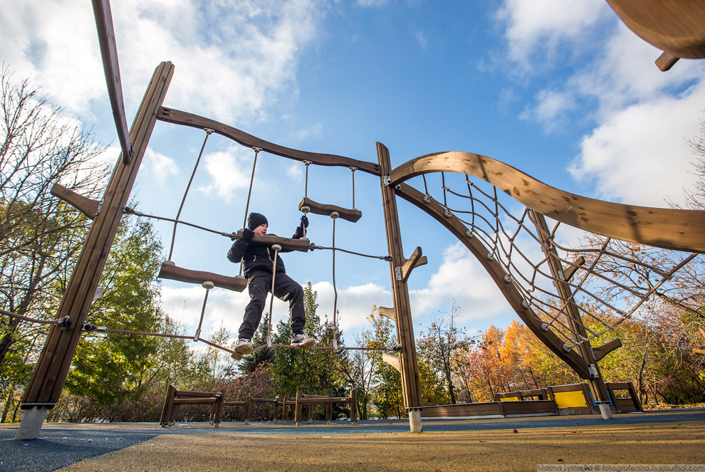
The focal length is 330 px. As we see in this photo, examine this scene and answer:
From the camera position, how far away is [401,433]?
9.08 ft

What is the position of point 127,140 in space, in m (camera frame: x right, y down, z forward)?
(-1.60, -0.68, 2.37)

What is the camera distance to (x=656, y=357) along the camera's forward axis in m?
10.6

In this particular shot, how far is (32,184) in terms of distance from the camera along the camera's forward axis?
6539 mm

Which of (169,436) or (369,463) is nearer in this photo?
(369,463)

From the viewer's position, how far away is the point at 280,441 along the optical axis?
2.26 metres

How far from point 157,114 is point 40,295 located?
698 centimetres

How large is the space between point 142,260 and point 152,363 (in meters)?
4.00

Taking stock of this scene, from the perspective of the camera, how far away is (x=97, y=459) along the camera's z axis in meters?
1.39

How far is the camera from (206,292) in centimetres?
274

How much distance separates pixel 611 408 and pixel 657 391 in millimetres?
10724

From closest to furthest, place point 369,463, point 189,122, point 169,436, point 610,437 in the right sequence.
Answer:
point 369,463
point 610,437
point 169,436
point 189,122

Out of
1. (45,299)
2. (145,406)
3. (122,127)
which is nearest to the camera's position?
(122,127)

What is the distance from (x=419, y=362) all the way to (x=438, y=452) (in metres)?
12.5

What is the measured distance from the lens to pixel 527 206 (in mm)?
1895

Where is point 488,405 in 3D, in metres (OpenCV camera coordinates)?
(2.65, 3.30, 6.50)

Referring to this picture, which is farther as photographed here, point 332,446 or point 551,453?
point 332,446

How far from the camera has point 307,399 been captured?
6.34 metres

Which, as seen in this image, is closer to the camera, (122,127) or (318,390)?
(122,127)

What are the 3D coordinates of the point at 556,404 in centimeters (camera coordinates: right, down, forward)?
(393, 325, 642)

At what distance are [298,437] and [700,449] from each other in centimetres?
233

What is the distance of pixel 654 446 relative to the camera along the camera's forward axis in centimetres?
137

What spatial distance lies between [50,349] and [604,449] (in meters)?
3.06
